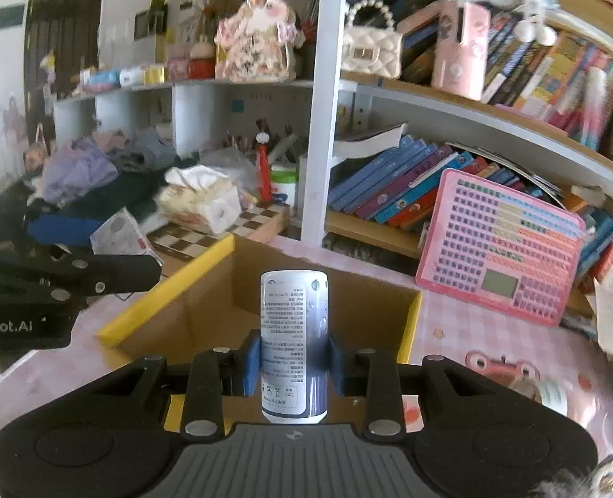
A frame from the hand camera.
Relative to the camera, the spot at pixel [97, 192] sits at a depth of 51.9 cm.
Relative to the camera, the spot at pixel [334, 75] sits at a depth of 45.4 cm.
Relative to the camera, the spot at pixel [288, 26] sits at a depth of 44.7 cm.
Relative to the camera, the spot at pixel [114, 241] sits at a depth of 15.4 cm.
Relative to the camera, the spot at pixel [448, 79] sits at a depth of 39.5 cm.
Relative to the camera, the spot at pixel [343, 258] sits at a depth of 57.9 cm.
